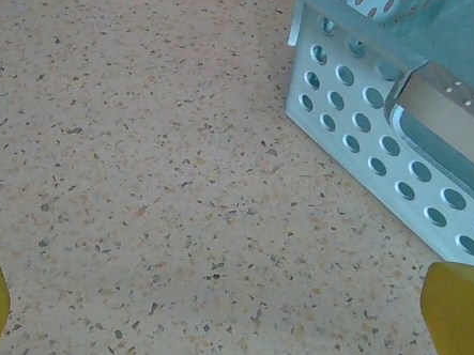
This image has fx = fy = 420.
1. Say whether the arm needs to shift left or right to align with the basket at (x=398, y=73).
Right!
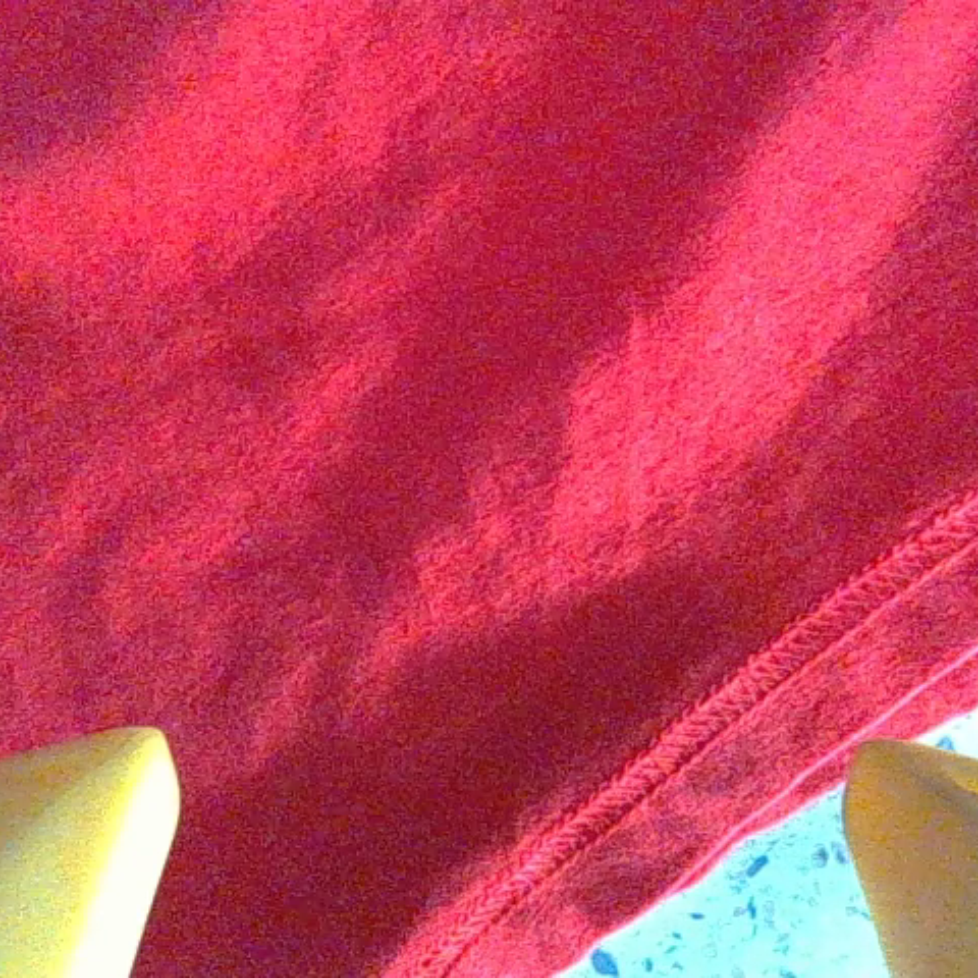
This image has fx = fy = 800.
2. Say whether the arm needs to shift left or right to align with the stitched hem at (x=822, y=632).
Right!
